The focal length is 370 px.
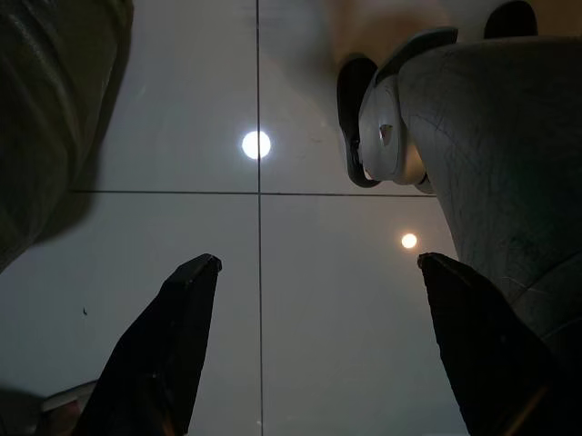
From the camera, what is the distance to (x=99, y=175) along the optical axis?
0.624m

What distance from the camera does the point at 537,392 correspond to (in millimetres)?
63

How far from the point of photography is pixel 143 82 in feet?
1.886

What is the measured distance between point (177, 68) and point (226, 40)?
8.8 centimetres

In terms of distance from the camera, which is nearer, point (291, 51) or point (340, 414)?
point (291, 51)

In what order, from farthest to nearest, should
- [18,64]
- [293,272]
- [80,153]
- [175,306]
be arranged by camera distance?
[293,272] → [80,153] → [18,64] → [175,306]

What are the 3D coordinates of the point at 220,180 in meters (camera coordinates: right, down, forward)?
(-0.124, -0.060, 0.637)

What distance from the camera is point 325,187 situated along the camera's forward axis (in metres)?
0.647

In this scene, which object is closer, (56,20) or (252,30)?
(56,20)

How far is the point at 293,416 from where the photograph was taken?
83.7cm

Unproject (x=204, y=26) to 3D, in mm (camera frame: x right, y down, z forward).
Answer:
(-133, -283, 552)

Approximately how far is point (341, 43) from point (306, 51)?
2.14 inches

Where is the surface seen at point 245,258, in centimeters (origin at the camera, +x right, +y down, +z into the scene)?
(-8.9, 8.2, 68.9)

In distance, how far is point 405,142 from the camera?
8.64 inches

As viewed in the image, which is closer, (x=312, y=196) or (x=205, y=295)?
(x=205, y=295)

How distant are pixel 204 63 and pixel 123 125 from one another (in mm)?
168

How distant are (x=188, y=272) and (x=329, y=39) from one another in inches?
21.82

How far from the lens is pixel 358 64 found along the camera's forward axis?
0.554m

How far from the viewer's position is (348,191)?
2.142ft

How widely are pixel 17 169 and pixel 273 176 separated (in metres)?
0.356

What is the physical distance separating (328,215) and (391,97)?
0.447 m

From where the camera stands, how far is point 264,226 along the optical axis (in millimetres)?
670

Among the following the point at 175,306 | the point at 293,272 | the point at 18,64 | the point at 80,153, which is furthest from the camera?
the point at 293,272
